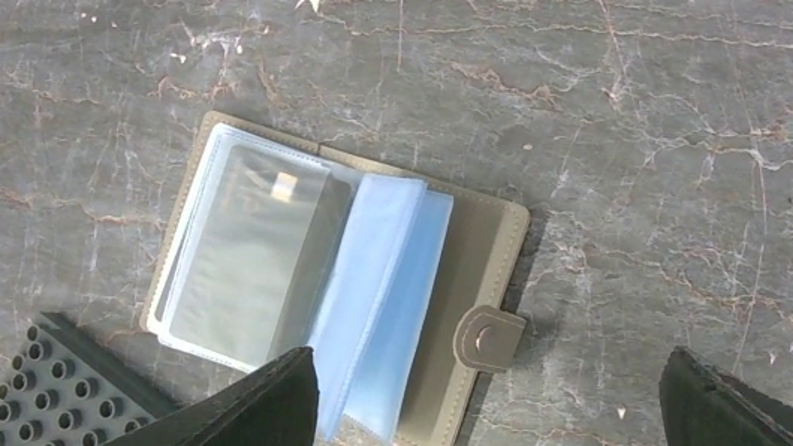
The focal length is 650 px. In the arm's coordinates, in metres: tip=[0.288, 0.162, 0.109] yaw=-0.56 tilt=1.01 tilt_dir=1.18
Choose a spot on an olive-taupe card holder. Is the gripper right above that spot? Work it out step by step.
Olive-taupe card holder: pixel (469, 337)
Where the gripper would land: (559, 355)
Error right in the image: about -0.025 m
Error up in the image: about 0.007 m
Image right, in the arm's axes = (cos(yaw), sin(yaw)) = (cos(-0.56), sin(-0.56)) = (0.847, -0.531)
Image up, in the arm's axes = (-sin(yaw), cos(yaw)) = (0.531, 0.847)
Move = error right * image right + error up * image up = -0.025 * (0.847, -0.531) + 0.007 * (0.531, 0.847) = (-0.017, 0.019) m
Target = tip + move = (0.288, 0.162) + (-0.017, 0.019) = (0.271, 0.181) m
Length of the move = sqrt((-0.017)^2 + 0.019^2) = 0.025 m
Lined up (within 0.02 m)? 0.025 >= 0.02, so no
